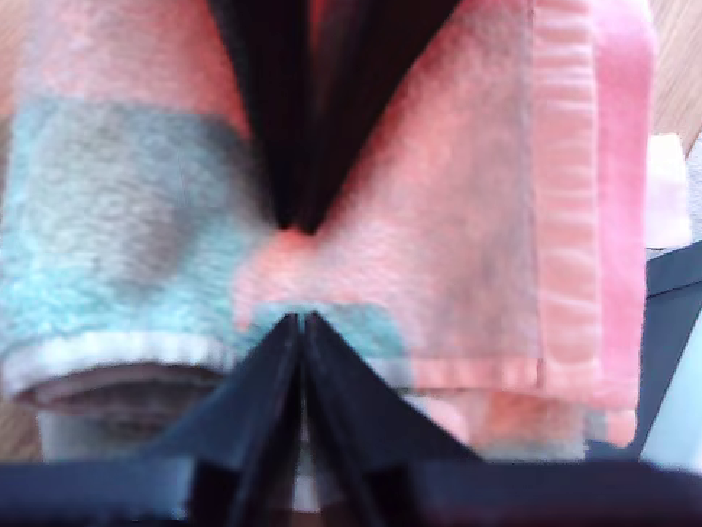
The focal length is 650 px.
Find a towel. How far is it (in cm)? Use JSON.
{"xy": [145, 267], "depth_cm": 11.3}
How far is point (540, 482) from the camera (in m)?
0.055
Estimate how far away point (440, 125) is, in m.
0.138
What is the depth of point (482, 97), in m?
0.136
